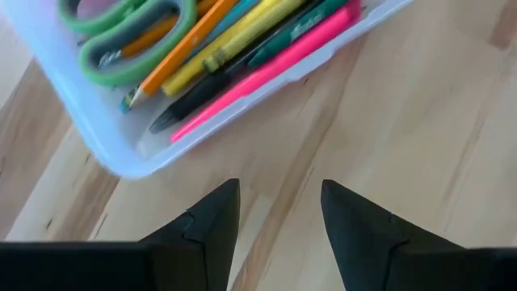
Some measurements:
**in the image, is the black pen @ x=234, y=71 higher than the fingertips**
yes

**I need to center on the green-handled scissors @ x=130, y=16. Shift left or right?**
left

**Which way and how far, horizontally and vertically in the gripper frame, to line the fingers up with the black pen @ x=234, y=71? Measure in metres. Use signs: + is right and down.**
[-0.03, -0.04]

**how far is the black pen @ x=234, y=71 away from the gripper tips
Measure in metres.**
0.08

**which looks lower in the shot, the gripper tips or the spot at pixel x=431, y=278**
the spot at pixel x=431, y=278

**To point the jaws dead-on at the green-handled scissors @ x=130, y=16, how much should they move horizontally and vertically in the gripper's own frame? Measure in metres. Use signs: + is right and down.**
[-0.09, -0.08]

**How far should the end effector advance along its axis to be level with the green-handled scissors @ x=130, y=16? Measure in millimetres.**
70

